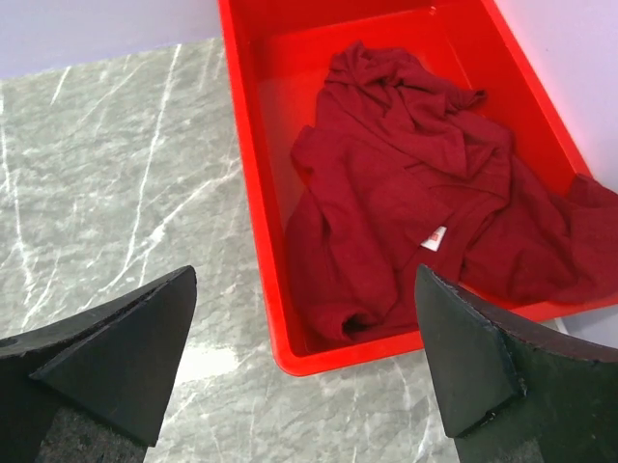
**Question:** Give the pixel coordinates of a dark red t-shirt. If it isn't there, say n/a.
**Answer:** (x=386, y=184)

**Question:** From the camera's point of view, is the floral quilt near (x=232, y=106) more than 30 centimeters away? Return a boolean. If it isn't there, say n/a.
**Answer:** n/a

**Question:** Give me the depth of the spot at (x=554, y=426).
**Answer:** 6.3 centimeters

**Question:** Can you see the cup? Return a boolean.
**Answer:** false

